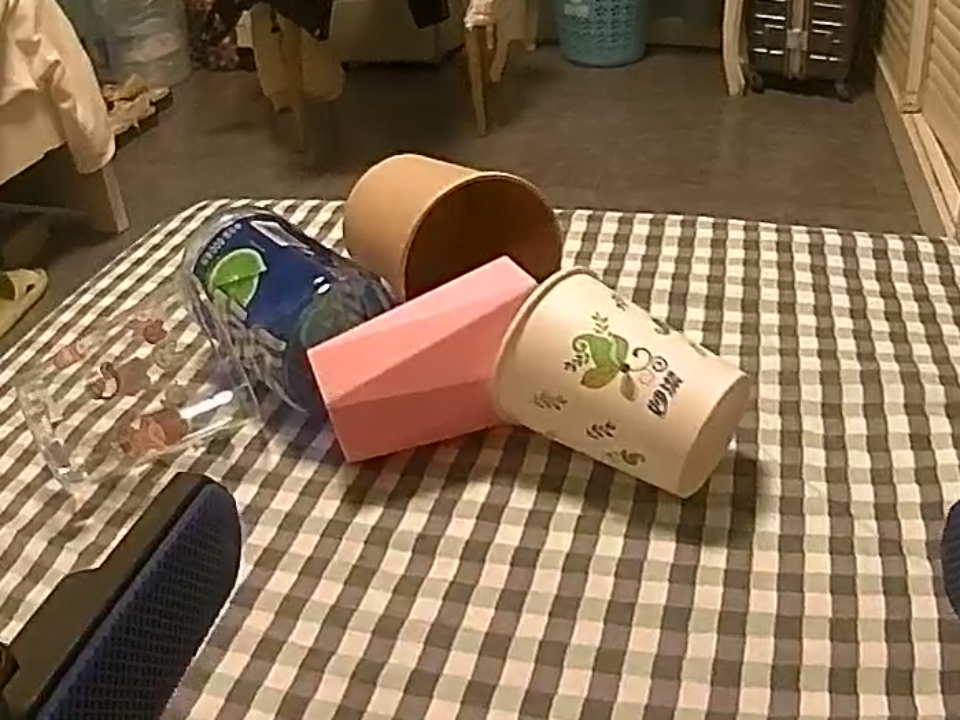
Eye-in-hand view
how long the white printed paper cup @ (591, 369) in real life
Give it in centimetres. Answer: 9.1 cm
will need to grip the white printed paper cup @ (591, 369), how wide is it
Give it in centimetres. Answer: 5.6 cm
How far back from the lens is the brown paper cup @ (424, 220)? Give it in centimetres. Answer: 38.1 cm
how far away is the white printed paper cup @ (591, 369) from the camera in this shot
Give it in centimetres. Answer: 30.2 cm
